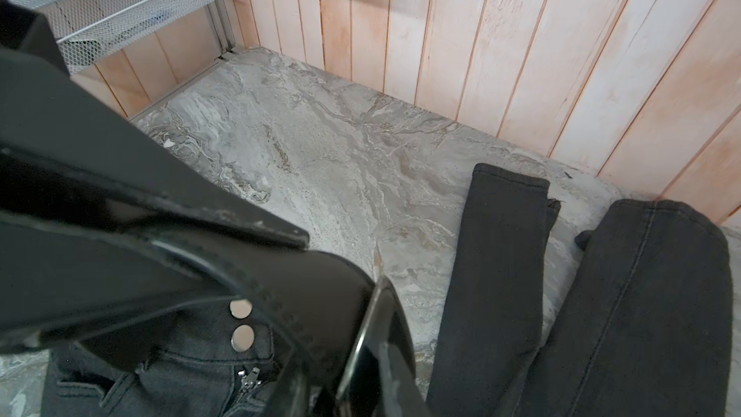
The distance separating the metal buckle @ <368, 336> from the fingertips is 0.6 inches.
